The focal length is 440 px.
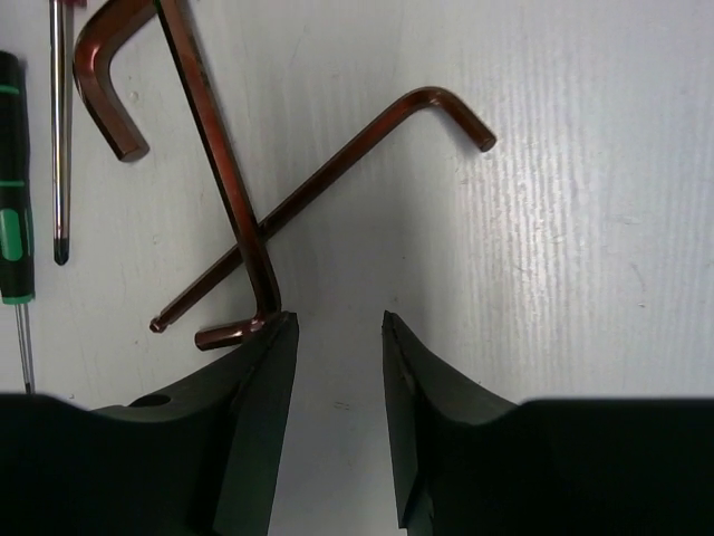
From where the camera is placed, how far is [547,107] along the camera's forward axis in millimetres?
142

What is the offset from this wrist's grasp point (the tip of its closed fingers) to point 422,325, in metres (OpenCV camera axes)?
(0.030, 0.002, 0.012)

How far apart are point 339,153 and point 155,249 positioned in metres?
0.084

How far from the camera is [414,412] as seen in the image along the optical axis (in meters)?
0.074

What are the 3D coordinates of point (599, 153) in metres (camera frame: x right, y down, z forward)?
(0.079, -0.040, 0.142)

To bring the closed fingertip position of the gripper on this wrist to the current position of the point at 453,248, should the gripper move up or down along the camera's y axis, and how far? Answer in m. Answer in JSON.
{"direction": "up", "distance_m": 0.026}

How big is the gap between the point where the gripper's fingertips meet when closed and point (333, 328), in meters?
0.019

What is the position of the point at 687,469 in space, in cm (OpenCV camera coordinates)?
(2.4, 1.4, 3.1)

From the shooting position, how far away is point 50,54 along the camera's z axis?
16.5cm

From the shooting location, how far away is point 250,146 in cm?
16.0

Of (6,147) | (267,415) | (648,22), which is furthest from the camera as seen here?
(6,147)

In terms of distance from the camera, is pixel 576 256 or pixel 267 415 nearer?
pixel 267 415

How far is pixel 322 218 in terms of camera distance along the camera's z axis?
0.526ft

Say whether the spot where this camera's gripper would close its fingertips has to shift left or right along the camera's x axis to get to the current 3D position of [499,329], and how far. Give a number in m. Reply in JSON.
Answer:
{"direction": "right", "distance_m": 0.057}

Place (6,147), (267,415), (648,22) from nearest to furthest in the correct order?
(267,415) → (648,22) → (6,147)

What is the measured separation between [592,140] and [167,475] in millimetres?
150

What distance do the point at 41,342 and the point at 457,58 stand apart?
206mm

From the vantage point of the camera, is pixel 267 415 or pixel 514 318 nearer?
pixel 267 415

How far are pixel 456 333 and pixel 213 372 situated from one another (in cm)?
9.5

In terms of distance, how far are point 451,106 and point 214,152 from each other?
82 millimetres

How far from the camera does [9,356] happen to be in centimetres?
19.5

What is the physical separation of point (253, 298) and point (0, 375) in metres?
0.132

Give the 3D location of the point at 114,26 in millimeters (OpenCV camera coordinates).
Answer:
(-87, -89, 155)

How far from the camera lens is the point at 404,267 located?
0.159 metres

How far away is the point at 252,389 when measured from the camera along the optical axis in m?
0.086

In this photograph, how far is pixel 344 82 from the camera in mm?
151

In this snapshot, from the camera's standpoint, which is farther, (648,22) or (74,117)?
(74,117)
